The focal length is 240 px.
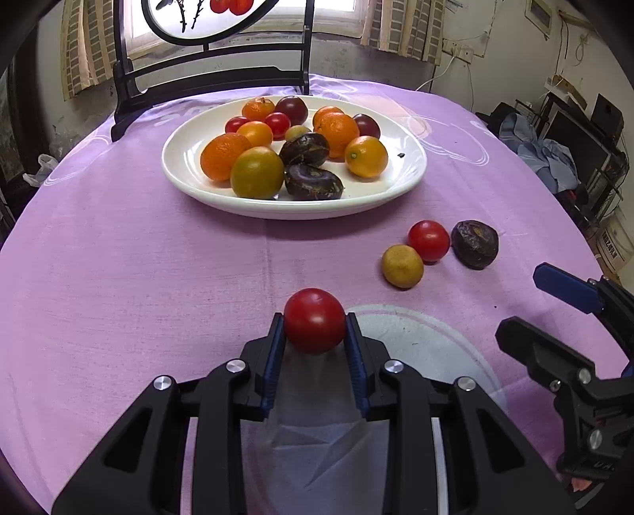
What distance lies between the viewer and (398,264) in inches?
5.36

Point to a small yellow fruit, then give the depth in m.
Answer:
(402,266), 0.135 m

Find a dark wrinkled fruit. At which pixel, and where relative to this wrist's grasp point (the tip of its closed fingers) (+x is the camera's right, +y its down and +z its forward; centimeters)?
(474, 244), offset (12.2, -4.7, 2.4)

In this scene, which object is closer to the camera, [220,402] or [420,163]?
[220,402]

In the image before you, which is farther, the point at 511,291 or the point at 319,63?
the point at 319,63

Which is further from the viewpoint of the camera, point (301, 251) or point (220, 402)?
point (301, 251)

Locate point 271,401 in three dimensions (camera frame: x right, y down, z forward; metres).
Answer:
(-0.015, 0.049, 0.075)

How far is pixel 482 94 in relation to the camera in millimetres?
810

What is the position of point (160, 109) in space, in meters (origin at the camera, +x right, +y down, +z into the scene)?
(-0.296, -0.294, 0.335)

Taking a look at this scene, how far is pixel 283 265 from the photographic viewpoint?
151 millimetres

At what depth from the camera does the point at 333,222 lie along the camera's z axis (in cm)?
17.7

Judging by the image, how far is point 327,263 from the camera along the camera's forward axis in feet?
0.51

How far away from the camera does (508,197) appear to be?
0.23 metres

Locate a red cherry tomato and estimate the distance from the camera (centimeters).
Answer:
(314, 325), 10.4 centimeters

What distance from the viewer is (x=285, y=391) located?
0.11 meters

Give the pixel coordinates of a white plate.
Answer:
(407, 175)

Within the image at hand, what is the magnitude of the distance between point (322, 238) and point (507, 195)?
0.870ft

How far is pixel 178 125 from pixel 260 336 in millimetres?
324

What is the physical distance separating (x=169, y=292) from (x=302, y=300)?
88 millimetres

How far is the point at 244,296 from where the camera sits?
137mm
